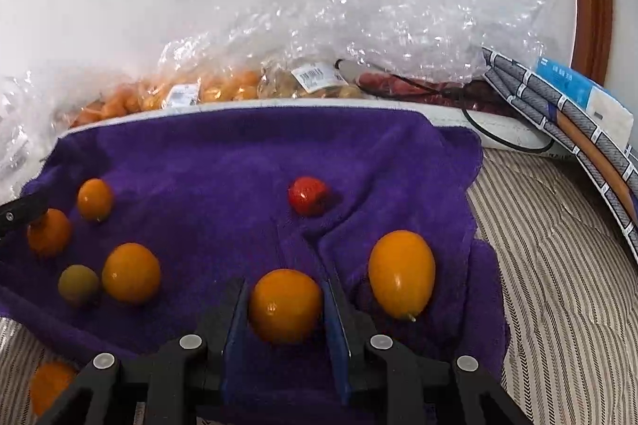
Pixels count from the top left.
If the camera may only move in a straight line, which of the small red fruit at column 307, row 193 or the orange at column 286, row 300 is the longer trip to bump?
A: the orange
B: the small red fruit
B

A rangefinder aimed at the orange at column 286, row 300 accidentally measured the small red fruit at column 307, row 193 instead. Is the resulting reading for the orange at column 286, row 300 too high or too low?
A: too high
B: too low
A

